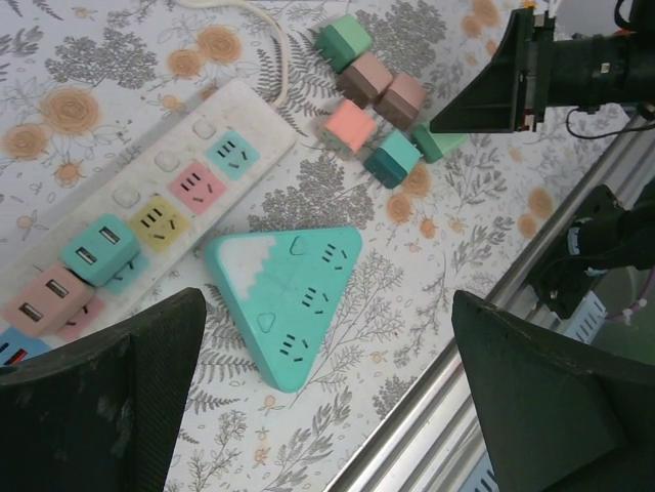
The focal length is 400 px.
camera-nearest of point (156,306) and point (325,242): Point (156,306).
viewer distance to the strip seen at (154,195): 12.1 inches.
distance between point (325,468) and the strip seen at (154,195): 10.6 inches.
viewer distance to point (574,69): 13.2 inches.
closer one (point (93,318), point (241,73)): Point (93,318).
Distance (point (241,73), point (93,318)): 10.1 inches.
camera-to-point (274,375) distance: 12.2 inches.
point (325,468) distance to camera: 13.5 inches.
